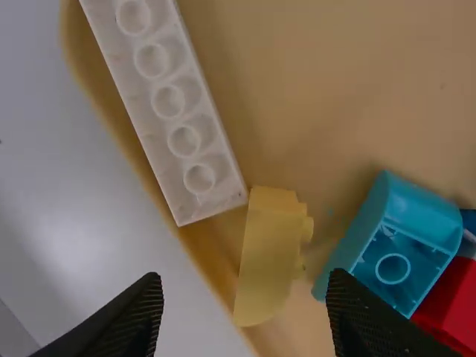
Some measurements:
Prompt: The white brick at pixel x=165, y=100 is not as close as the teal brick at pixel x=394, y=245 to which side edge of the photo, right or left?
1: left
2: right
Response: 2: right

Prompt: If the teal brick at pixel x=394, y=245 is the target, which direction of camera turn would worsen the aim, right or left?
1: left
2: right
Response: 1: left

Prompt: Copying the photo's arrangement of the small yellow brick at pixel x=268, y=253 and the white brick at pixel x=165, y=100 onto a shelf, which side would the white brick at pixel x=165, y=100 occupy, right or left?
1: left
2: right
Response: 1: left

